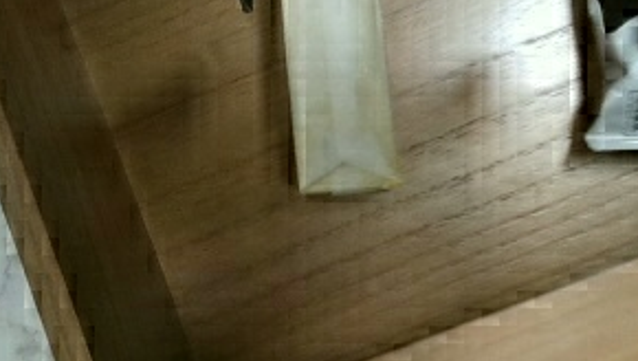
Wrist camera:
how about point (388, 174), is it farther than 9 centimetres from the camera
yes
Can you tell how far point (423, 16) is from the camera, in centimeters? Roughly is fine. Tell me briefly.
Looking through the camera, point (423, 16) is about 24 centimetres away.
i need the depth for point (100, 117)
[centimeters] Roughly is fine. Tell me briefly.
From the viewpoint of this photo, point (100, 117) is 24 centimetres away.
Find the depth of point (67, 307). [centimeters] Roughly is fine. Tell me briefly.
The range from the camera to point (67, 307) is 16 centimetres.
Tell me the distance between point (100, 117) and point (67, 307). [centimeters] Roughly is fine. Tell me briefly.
Measured point to point, point (100, 117) and point (67, 307) are 10 centimetres apart.
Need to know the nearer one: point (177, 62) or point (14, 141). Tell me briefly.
Between point (14, 141) and point (177, 62), the nearer to the camera turns out to be point (14, 141).
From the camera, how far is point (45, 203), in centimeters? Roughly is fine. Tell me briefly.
The distance between the lens and point (45, 203) is 17 centimetres.
